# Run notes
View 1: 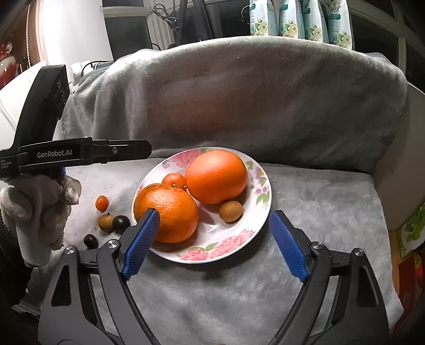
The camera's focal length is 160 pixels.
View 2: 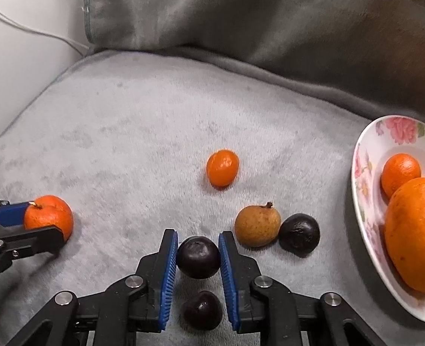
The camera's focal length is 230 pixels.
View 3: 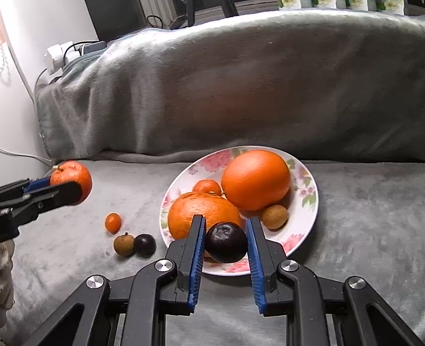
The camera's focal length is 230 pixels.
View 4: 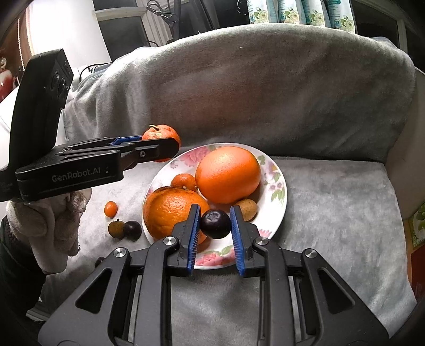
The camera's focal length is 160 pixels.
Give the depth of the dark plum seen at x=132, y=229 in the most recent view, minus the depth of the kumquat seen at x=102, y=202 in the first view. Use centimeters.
-3.7 cm

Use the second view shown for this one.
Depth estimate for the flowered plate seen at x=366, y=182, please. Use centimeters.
13.7 cm

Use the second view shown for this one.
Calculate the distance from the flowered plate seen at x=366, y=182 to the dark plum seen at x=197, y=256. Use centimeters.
12.5 cm

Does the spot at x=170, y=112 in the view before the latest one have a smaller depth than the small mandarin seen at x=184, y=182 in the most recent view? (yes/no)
no

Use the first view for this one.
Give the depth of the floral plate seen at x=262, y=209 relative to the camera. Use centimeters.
16.7 cm

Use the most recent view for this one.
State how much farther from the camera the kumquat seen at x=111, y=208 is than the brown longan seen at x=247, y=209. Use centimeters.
6.0 cm

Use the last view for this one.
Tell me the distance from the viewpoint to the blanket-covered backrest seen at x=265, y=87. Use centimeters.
17.6 cm

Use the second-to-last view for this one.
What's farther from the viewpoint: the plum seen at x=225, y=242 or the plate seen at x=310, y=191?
the plate

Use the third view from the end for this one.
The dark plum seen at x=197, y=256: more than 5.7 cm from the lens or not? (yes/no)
yes

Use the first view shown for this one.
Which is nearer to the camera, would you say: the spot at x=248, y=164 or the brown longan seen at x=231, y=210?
the brown longan seen at x=231, y=210

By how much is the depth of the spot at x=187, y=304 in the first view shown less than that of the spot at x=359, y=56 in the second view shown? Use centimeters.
4.6 cm

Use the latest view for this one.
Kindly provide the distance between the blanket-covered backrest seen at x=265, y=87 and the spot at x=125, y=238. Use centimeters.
27.7 cm

